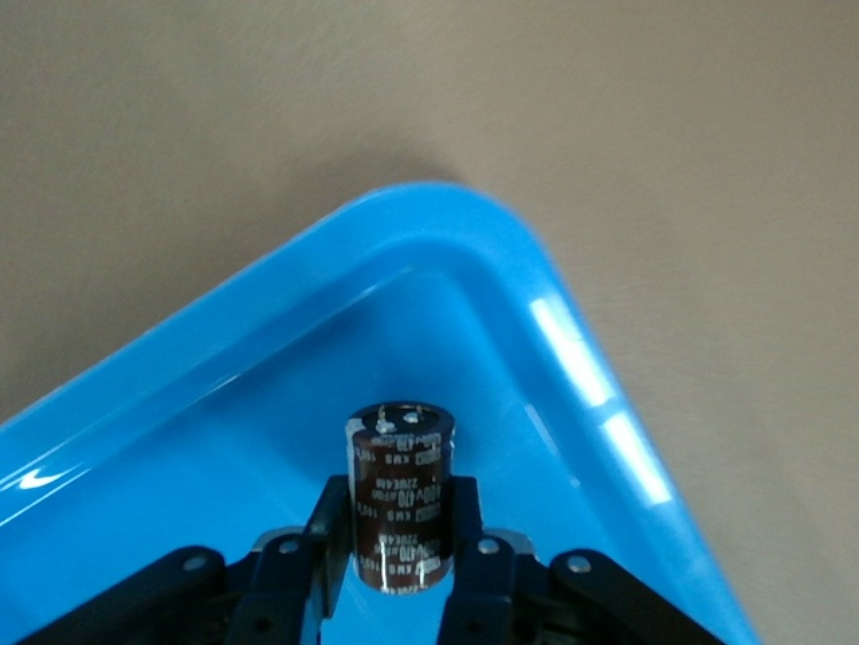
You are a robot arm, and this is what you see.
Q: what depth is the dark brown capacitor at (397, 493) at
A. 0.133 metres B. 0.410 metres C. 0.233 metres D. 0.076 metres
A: A
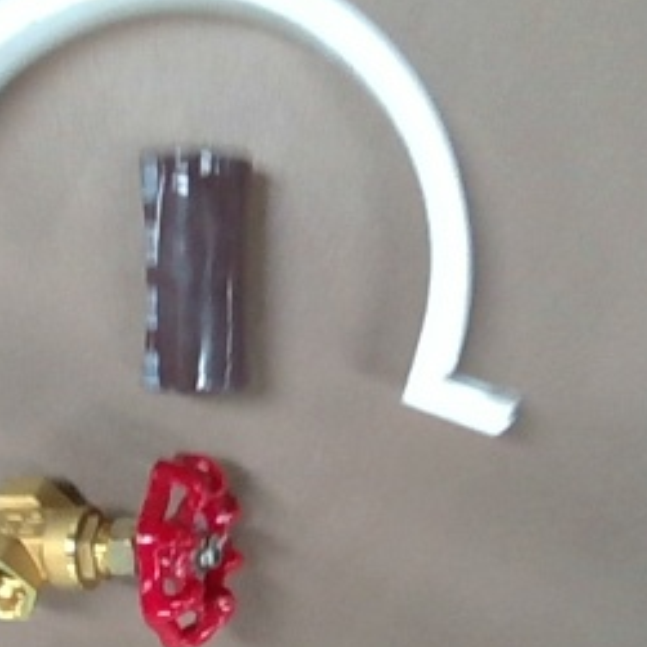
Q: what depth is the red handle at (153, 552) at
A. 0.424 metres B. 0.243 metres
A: B
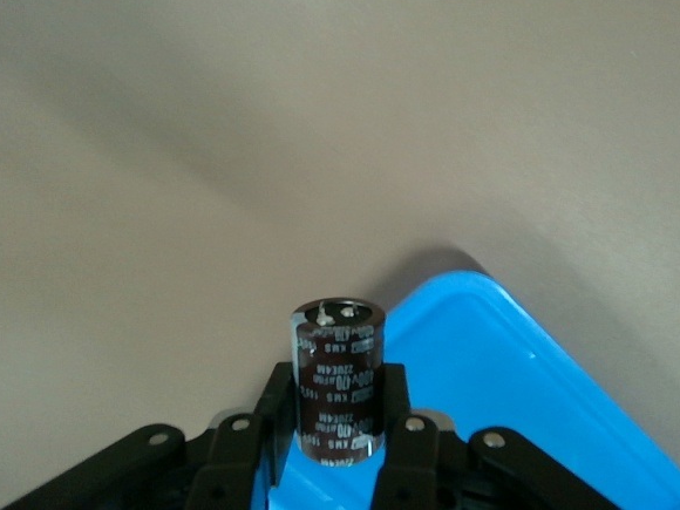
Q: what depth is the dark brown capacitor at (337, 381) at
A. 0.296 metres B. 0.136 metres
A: B
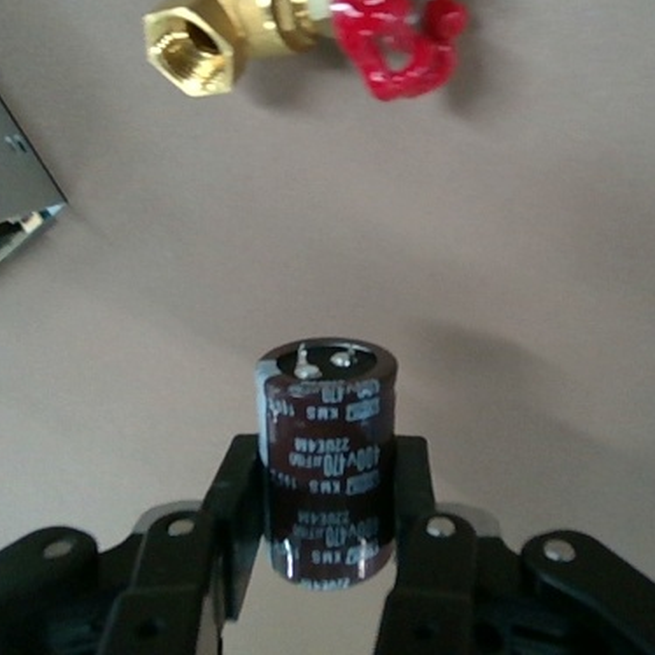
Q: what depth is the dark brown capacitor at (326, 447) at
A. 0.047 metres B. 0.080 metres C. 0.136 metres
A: C
